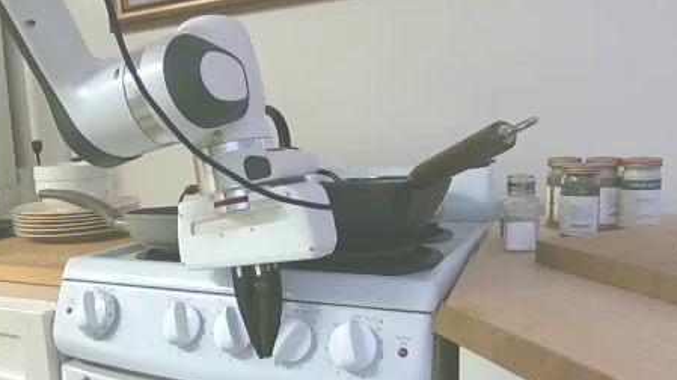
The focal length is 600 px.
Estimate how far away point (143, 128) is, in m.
0.532
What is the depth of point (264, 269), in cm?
60.4
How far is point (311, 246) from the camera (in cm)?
55.0
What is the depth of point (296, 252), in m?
0.564
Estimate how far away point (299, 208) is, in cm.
54.8
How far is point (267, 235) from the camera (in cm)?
58.6
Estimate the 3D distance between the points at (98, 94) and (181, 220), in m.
0.189
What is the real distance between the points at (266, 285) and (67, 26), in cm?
31.1
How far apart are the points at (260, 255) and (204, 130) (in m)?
0.142
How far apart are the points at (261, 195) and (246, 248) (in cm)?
6.5
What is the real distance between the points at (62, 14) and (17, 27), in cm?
4.4
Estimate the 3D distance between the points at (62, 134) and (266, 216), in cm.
20.8
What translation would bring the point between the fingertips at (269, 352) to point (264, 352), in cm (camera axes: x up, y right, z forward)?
0.2, -0.5, -1.0
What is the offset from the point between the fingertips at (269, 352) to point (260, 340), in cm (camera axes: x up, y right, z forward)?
1.4, -1.0, -0.5
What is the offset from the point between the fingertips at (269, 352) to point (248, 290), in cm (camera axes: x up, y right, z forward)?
6.5, -2.2, -0.5
